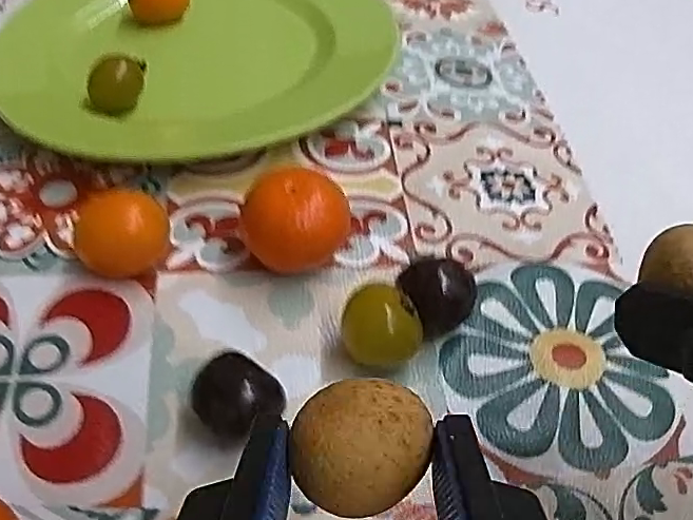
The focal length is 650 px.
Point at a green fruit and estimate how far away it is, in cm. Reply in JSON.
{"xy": [377, 325], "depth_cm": 20.6}
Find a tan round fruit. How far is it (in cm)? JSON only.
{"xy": [359, 435], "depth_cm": 11.1}
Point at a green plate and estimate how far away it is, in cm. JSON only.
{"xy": [283, 39], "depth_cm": 33.8}
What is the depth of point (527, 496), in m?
0.09
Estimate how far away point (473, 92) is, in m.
0.34
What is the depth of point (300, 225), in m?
0.22
